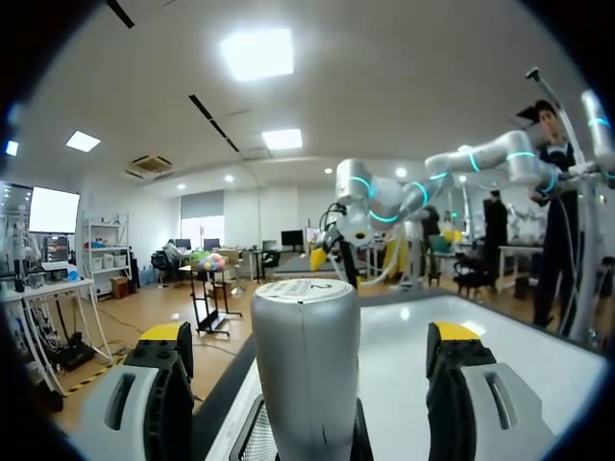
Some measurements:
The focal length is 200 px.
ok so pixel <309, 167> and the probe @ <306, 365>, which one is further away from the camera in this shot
Pixel <309, 167>.
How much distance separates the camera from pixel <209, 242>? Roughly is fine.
4.6 m.
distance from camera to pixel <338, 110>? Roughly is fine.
2.3 m.
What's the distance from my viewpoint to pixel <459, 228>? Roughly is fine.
4.1 m.
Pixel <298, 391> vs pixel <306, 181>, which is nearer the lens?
Pixel <298, 391>.
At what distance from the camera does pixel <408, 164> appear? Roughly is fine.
4.1 m.
